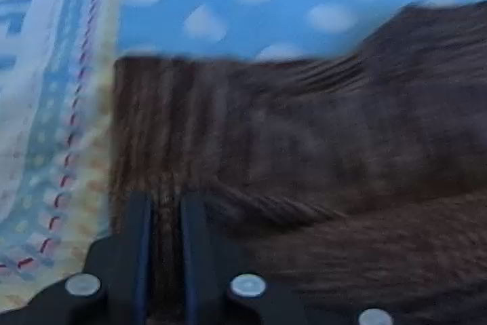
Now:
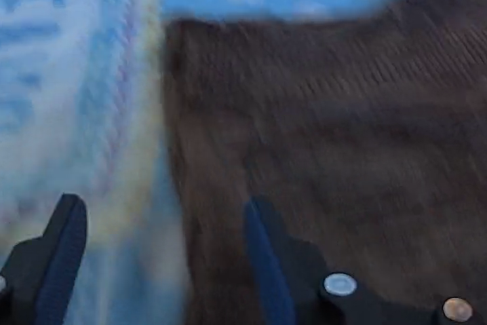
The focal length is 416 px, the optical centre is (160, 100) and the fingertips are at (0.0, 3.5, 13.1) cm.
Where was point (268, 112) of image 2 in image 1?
[214, 174]
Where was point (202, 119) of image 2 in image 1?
[145, 178]
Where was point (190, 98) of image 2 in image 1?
[135, 153]
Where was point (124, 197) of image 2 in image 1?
[64, 258]
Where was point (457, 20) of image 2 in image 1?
[431, 63]
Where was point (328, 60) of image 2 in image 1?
[286, 111]
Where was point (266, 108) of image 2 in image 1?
[212, 169]
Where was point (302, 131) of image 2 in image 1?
[252, 194]
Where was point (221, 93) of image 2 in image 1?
[168, 148]
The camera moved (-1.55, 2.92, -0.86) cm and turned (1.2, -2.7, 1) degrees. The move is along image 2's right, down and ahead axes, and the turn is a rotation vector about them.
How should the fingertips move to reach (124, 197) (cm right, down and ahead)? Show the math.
In image 1: (64, 258)
Lens distortion: too large to triangulate
Depth ~ 16.8 cm
Right of the camera = (x - centre x) * depth / focal length = (124 - 160) * 16.8 / 416 = -1.5 cm
Down from the camera = (y - centre y) * depth / focal length = (197 - 100) * 16.8 / 416 = 3.9 cm
From the fingertips = (right, down, depth) - fingertips = (-1.5, 3.9, 16.8) - (0.0, 3.5, 13.1) = (-1.5, 0.4, 3.7) cm
Between the fingers? no
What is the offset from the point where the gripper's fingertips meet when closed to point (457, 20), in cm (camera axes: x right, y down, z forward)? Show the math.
In image 1: (431, 63)
Lens distortion: too large to triangulate
Depth ~ 20.0 cm
Right of the camera ~ 17.8 cm
Down from the camera ~ -4.8 cm
From the fingertips = (right, down, depth) - fingertips = (17.8, -4.8, 20.0) - (0.0, 3.5, 13.1) = (17.8, -8.3, 6.9) cm
Between the fingers? no
